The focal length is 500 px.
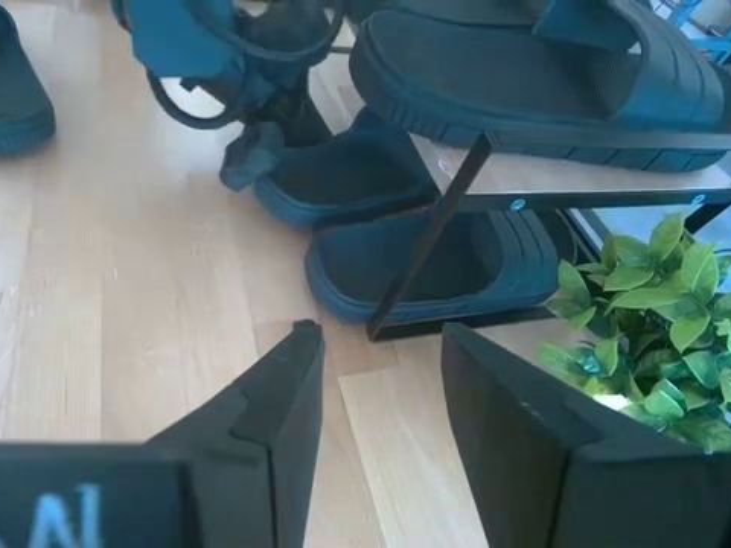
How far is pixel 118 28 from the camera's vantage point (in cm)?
50.9

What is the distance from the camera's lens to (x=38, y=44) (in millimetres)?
458

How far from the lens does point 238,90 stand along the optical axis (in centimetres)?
34.8

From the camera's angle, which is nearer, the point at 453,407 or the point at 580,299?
the point at 453,407

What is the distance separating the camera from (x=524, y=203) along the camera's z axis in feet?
0.82

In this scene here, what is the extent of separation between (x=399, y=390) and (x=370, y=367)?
0.02 m

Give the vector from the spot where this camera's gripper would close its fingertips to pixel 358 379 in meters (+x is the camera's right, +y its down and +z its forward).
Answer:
(-0.009, 0.051, 0.217)

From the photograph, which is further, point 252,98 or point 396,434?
point 252,98

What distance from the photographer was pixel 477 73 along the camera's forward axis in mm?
253

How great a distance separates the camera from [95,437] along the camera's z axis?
0.26 metres

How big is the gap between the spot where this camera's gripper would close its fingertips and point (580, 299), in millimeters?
200

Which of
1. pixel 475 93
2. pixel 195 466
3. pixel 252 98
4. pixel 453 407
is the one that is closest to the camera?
pixel 195 466

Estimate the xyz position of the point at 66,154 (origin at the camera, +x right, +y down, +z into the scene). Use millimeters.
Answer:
(-238, -95, 377)

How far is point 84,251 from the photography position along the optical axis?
1.068 feet

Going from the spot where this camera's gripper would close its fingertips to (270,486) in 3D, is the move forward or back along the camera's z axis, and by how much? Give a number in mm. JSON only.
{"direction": "back", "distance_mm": 53}

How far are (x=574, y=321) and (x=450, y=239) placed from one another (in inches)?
5.60

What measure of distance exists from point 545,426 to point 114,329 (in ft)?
0.96

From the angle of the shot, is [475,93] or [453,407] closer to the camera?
[453,407]

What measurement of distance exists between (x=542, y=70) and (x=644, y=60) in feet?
0.16

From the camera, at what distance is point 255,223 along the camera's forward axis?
38.6cm

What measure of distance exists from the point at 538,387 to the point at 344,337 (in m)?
0.27

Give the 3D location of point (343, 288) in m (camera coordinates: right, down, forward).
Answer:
(-0.015, 0.010, 0.335)

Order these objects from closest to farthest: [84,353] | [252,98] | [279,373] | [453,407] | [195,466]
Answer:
[195,466] < [279,373] < [453,407] < [84,353] < [252,98]

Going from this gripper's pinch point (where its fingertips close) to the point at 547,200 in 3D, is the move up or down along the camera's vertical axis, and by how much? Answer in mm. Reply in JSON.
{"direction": "up", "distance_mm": 55}

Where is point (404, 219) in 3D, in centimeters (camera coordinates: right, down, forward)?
(3.0, -4.3, 39.6)

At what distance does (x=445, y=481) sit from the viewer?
0.30m

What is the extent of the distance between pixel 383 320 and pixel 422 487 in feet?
0.34
